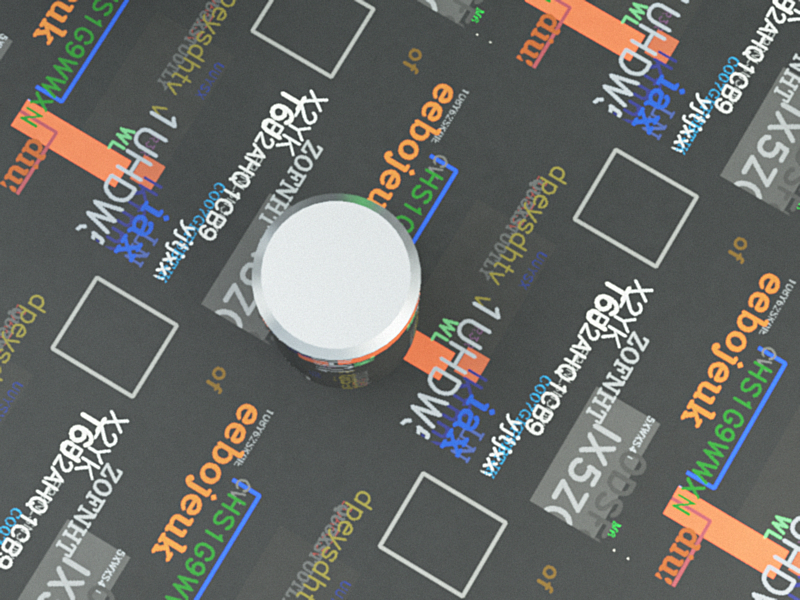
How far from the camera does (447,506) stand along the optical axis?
0.832 m

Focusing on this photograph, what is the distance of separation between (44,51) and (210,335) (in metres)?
0.154

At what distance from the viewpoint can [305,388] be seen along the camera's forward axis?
0.839 metres

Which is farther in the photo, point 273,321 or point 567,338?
point 567,338

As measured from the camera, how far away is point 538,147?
33.67 inches

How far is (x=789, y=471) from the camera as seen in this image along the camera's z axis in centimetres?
83.4

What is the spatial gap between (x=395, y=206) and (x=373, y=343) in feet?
0.471

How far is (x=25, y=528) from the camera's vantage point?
83.0cm

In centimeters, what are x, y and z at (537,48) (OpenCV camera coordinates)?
(6.4, -11.6, 86.2)

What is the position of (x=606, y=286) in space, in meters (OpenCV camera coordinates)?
(0.094, -0.006, 0.846)

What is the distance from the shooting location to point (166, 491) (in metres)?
0.832

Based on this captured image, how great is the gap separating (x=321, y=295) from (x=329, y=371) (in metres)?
0.054

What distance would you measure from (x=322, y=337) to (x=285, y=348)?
34 mm

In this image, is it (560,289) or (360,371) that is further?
(560,289)

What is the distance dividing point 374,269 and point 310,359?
4.5 cm

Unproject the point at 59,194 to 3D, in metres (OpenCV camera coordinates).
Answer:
(-0.156, -0.048, 0.852)

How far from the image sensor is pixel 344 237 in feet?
2.379

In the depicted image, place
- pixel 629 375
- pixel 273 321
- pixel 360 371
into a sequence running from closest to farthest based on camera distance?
pixel 273 321 → pixel 360 371 → pixel 629 375

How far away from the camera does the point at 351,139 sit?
856 millimetres

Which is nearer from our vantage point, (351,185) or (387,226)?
(387,226)

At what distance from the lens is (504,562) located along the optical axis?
828mm

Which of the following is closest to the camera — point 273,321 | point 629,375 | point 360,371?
point 273,321

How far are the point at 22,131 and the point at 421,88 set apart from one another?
0.606ft
